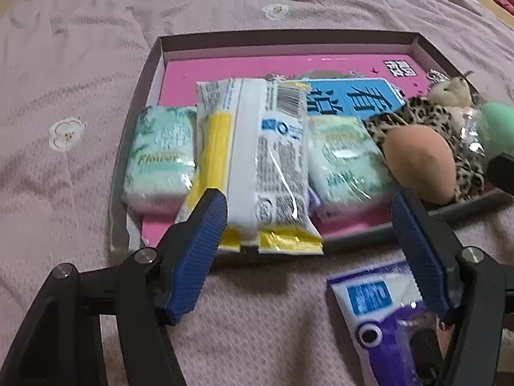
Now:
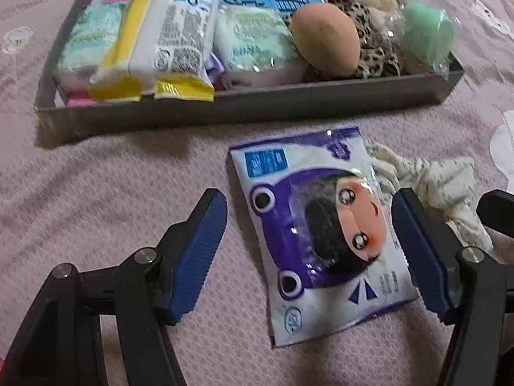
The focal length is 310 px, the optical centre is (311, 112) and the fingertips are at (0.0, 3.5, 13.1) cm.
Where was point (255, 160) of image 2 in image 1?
[359, 295]
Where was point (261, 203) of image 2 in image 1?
[368, 338]
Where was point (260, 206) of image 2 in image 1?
[366, 341]
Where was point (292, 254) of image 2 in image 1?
[397, 380]
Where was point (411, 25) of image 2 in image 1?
[495, 133]
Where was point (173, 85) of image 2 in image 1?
[278, 237]
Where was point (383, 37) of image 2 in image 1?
[468, 147]
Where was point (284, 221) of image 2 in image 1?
[391, 352]
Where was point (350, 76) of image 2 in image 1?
[446, 203]
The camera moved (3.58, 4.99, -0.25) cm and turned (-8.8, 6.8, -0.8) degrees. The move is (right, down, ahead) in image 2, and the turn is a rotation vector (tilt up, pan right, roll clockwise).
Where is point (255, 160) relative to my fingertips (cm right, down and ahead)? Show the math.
In image 1: (359, 295)
Lens distortion: too large to triangulate
Depth by eye ≈ 16.1 cm
Right of the camera = (x - centre x) × depth / focal length = (255 - 311) × 16.1 / 310 = -2.9 cm
Down from the camera = (y - centre y) × depth / focal length = (160 - 112) × 16.1 / 310 = 2.5 cm
From the fingertips = (right, down, depth) - fingertips = (-2.9, 2.5, 16.1) - (0.0, 3.5, 13.1) = (-2.9, -1.0, 3.0) cm
If I closed now, would that point be between the fingertips? no
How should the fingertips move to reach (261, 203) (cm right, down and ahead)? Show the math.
In image 1: (368, 338)
Lens distortion: too large to triangulate
Depth by eye ≈ 14.8 cm
Right of the camera ≈ -2.5 cm
Down from the camera ≈ 4.5 cm
From the fingertips = (right, down, depth) - fingertips = (-2.5, 4.5, 14.8) - (0.0, 3.5, 13.1) = (-2.5, 1.0, 1.7) cm
If I closed now, would that point be between the fingertips? maybe
